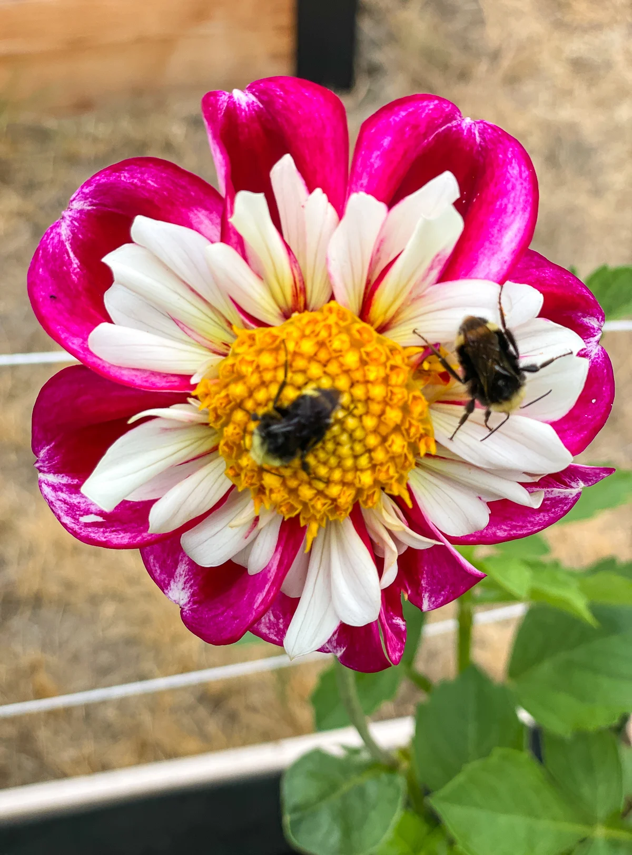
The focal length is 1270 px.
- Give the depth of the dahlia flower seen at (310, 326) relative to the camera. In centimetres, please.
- 17.5 centimetres
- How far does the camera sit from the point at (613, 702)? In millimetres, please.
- 240 millimetres
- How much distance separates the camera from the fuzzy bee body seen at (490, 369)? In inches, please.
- 6.7 inches
